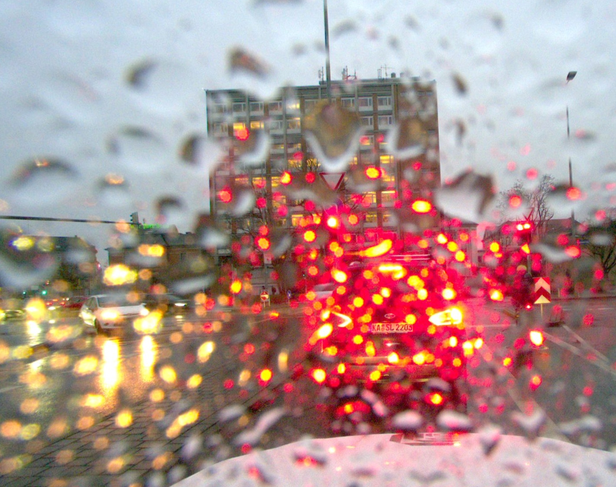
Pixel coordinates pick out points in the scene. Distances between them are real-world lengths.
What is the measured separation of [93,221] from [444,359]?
25.9 metres

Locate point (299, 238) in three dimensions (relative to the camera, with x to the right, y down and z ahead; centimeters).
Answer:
(-12, -13, 1321)

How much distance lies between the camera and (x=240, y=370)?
22.8 ft

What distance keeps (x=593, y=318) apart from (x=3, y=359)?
49.5 ft

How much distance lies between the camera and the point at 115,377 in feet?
57.5

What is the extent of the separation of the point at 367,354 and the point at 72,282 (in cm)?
7552

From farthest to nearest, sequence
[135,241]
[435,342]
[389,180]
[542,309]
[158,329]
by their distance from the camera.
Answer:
1. [135,241]
2. [158,329]
3. [389,180]
4. [542,309]
5. [435,342]

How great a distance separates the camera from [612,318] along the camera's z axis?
10082 mm

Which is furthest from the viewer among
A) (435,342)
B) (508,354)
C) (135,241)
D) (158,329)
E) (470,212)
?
(135,241)

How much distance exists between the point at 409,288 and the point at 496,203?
11.5 metres

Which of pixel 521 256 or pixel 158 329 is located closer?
pixel 521 256

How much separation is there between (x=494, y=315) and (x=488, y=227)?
168 inches

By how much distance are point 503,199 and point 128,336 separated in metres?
14.9

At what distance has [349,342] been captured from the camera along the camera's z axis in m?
4.76

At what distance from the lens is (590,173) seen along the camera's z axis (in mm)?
10373

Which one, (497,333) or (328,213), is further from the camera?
(328,213)

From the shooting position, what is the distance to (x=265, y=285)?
1204 inches

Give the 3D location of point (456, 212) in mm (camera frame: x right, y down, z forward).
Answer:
(5577, -1215, 15193)

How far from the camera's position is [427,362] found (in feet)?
14.8

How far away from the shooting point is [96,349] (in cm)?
1767

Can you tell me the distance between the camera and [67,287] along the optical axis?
70869 mm

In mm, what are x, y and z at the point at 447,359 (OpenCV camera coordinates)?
(1573, 1295, 4510)
